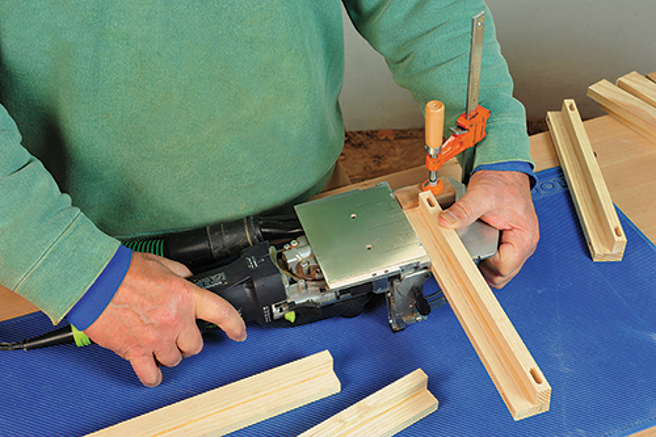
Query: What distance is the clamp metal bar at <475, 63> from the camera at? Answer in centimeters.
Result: I'd estimate 82.7 centimeters.
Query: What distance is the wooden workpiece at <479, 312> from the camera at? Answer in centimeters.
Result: I'd estimate 79.4 centimeters.
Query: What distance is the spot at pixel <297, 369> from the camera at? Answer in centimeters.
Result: I'd estimate 85.0 centimeters.
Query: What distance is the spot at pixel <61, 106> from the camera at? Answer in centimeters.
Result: I'd estimate 81.2 centimeters.
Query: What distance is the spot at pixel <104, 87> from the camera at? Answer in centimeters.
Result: I'd estimate 79.9 centimeters.
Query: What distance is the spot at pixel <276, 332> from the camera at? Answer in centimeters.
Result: I'd estimate 91.6 centimeters.
